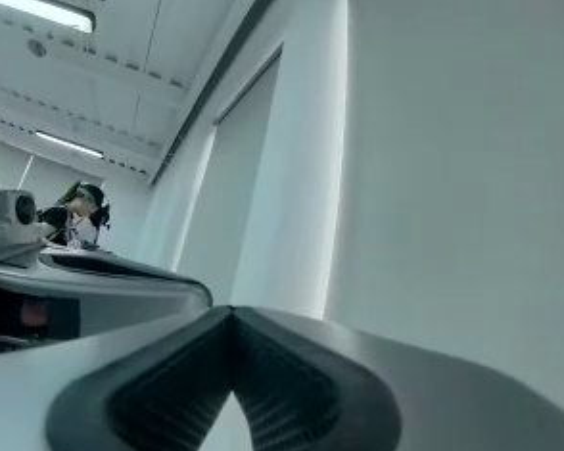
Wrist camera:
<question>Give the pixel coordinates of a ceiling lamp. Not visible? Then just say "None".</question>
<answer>(27, 6)</answer>
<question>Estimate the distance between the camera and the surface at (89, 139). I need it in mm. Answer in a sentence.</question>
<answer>By my estimate, the surface at (89, 139) is 3553 millimetres from the camera.</answer>
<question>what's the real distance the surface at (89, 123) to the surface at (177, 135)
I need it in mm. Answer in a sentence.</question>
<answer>The actual distance between the surface at (89, 123) and the surface at (177, 135) is close to 1583 millimetres.</answer>
